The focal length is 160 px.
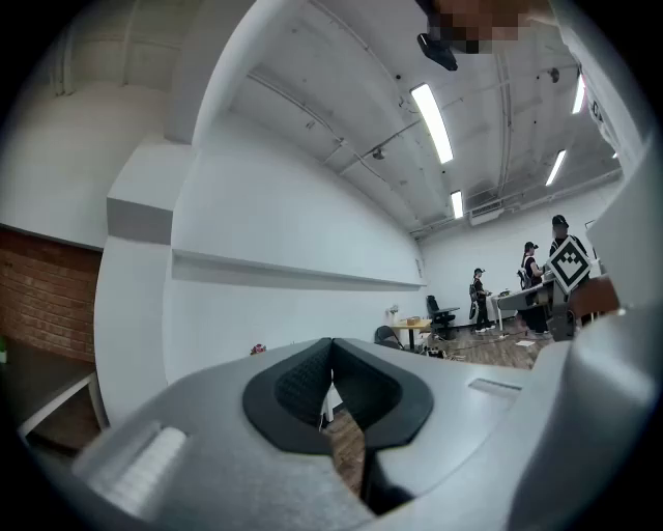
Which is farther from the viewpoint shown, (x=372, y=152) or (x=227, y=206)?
(x=372, y=152)

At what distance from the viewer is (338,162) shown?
2.07m

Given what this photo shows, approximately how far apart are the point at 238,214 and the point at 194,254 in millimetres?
428

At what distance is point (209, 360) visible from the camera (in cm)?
77.0

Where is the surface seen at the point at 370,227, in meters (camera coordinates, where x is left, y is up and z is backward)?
(-0.650, 0.590, -2.517)

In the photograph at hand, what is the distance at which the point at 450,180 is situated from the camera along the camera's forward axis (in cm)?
282.1

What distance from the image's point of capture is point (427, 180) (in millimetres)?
2737

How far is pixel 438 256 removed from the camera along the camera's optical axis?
455.0cm

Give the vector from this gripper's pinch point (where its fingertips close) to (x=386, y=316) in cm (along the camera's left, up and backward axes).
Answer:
(-93.1, -85.4, -236.4)

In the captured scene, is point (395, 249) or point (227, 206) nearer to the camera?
point (227, 206)

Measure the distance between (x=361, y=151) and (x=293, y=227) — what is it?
1715 mm

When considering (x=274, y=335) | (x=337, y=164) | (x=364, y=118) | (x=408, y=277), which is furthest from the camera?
(x=408, y=277)

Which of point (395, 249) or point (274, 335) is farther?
point (395, 249)

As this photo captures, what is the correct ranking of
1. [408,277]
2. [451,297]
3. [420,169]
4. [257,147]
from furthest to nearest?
[451,297] > [408,277] > [420,169] > [257,147]

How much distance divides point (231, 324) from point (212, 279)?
338 millimetres

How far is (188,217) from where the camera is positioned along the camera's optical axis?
0.77 meters

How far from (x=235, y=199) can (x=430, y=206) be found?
4.27 metres

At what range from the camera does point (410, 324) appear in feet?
7.35

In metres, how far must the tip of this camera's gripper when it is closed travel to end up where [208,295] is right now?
1.16

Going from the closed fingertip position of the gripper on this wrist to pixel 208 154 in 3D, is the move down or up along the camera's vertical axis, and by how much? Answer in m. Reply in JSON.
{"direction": "up", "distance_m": 0.934}

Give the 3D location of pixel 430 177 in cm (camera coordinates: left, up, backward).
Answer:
(-202.7, 174.3, -264.8)

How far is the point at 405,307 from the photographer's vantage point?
3.10 meters

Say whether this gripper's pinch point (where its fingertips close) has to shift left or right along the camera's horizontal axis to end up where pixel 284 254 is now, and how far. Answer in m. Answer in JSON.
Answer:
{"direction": "left", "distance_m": 0.386}

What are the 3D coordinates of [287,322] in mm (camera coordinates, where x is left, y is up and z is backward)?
(372, -503, -1259)

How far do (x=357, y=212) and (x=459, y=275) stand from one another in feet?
13.46

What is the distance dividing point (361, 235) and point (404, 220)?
229.2 centimetres

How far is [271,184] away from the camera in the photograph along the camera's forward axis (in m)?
1.31
